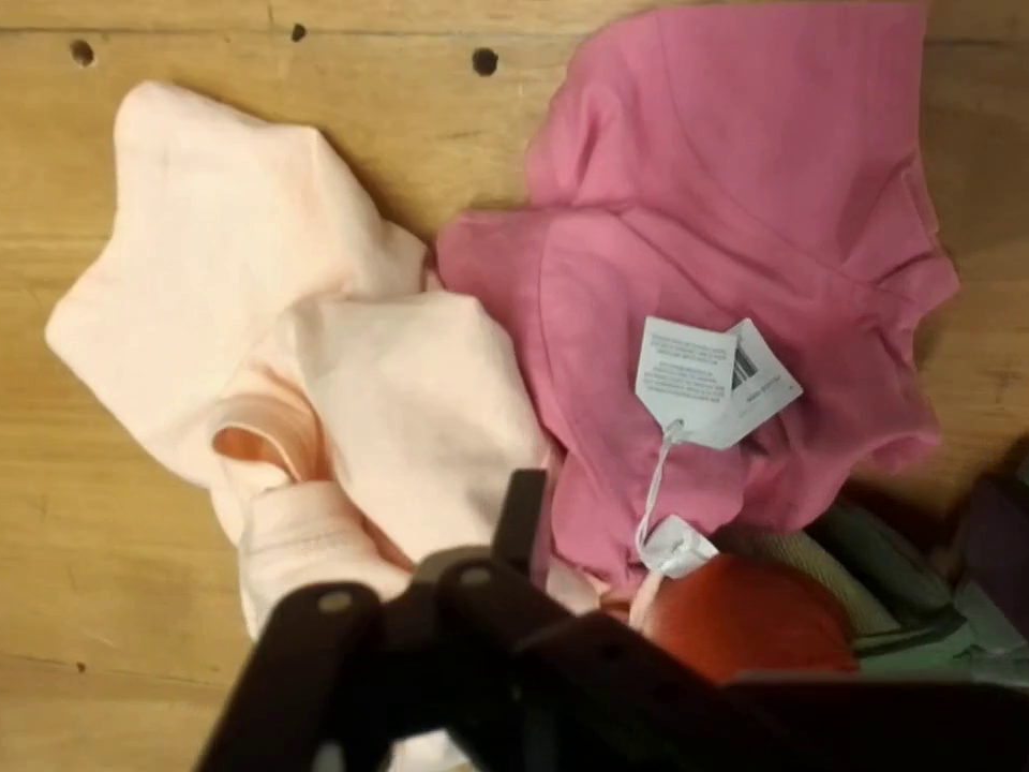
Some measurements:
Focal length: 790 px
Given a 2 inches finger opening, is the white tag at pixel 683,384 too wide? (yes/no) no
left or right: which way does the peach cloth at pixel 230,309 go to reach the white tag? right
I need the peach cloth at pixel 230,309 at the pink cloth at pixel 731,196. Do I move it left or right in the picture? right
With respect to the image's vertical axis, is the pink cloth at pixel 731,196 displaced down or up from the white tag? up
